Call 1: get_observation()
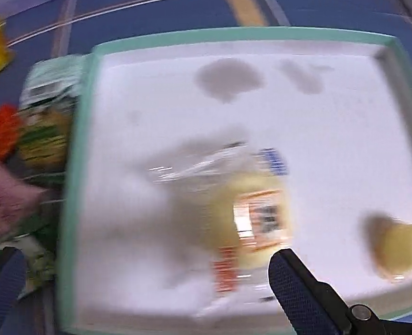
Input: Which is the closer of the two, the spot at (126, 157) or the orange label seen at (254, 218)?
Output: The orange label seen at (254, 218).
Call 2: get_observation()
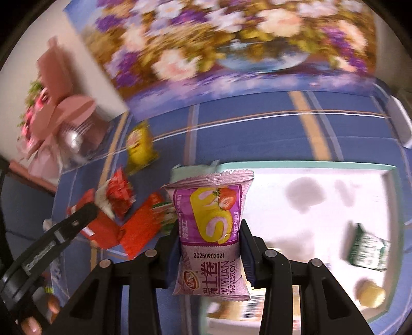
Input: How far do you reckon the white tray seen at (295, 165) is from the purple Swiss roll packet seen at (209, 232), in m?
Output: 0.147 meters.
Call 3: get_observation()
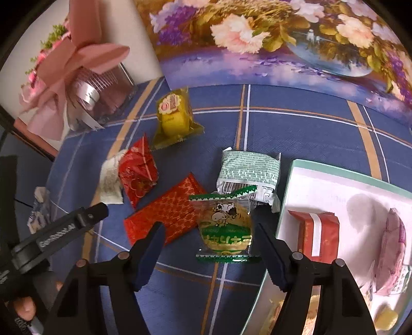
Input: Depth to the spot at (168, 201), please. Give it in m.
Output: 0.183 meters.
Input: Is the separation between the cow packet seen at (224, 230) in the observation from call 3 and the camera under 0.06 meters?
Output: No.
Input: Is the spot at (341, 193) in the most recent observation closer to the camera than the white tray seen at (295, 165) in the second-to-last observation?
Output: Yes.
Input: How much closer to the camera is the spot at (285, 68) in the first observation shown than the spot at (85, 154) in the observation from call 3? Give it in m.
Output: 0.050 meters.
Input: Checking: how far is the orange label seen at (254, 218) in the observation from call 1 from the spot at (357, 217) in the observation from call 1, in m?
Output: 0.101 meters.
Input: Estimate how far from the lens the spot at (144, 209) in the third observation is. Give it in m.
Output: 0.189 meters.
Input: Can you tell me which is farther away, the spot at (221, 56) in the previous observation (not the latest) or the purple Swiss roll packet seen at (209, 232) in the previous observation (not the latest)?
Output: The spot at (221, 56) in the previous observation (not the latest).
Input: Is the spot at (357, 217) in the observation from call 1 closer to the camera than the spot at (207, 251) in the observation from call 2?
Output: No.
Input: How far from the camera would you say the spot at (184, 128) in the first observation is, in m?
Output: 0.228 meters.
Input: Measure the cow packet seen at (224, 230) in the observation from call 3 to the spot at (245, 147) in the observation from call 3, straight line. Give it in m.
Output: 0.108 meters.
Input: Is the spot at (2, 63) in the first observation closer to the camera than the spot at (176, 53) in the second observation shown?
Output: No.
